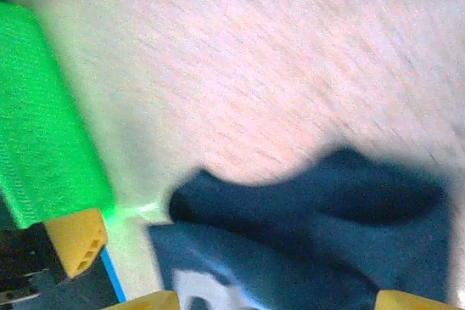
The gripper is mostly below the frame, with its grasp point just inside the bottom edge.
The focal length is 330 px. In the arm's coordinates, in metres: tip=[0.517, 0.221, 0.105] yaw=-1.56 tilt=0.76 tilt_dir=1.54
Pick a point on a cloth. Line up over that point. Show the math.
Cloth: at (277, 268)
Going straight down, the gripper lands at: (409, 198)
Offset right in the image ≈ -0.054 m
Offset up in the image ≈ -0.049 m
Image right, in the arm's axes = (cos(yaw), sin(yaw)) = (cos(-1.56), sin(-1.56)) = (0.011, -1.000)
Image up, in the arm's axes = (-sin(yaw), cos(yaw)) = (1.000, 0.011)
Move = offset right · image right + offset up · image up = -0.054 · (0.011, -1.000) + (-0.049) · (1.000, 0.011) = (-0.050, 0.053) m
Target = tip + move = (0.517, 0.221) + (-0.050, 0.053) = (0.467, 0.274) m
Length of the move = √((-0.050)² + 0.053²) = 0.073 m
Lined up before the move (within 0.02 m)? 0.073 ≥ 0.02, so no
